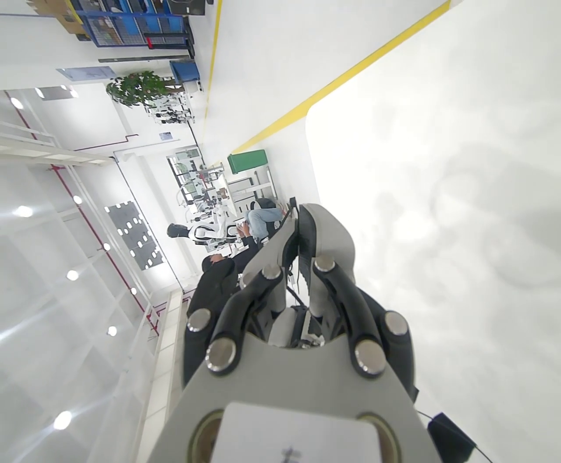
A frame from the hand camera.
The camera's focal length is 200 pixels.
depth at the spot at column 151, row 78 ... 433 centimeters
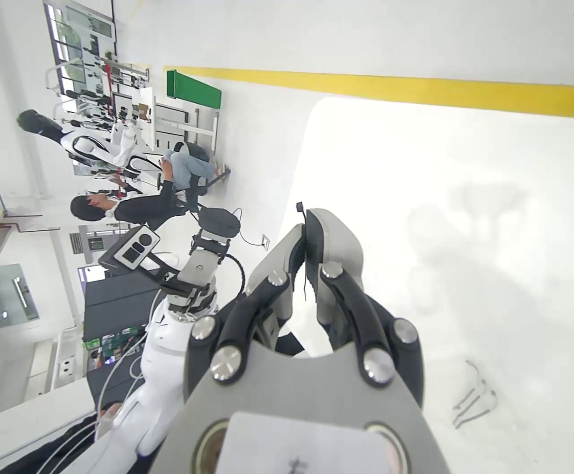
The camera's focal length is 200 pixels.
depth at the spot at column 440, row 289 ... 30 centimeters
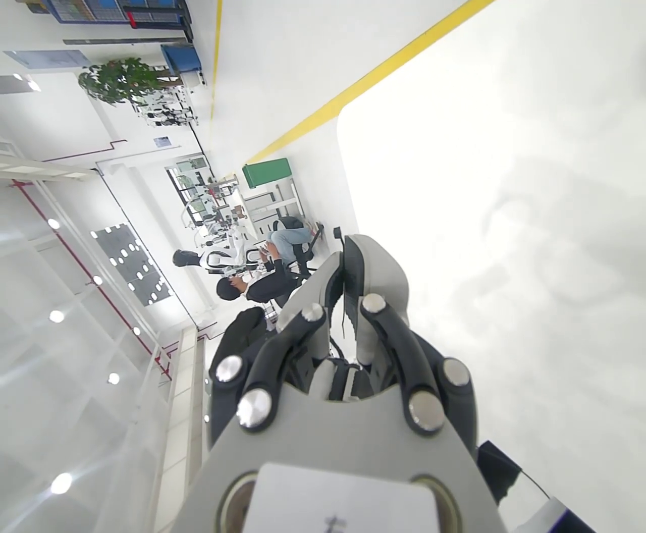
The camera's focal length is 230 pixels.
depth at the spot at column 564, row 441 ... 27 centimeters
